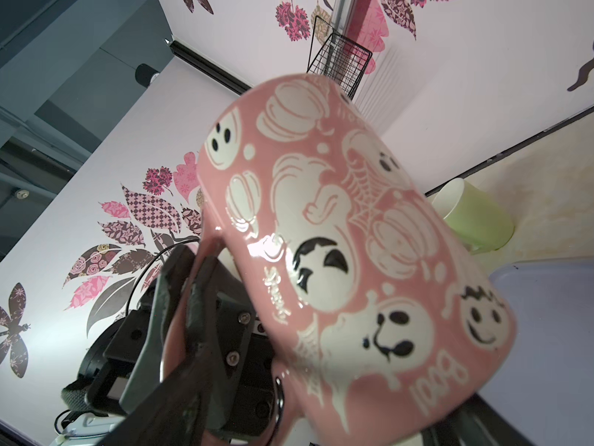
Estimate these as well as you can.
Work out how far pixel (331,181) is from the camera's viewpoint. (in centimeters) About 7.6 centimeters.
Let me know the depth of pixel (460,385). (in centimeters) Close to 6.2 centimeters.
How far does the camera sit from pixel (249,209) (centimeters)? About 8.4 centimeters.
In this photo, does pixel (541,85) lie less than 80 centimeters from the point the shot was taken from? Yes.
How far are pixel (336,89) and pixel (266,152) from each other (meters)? They're about 0.036 meters apart.
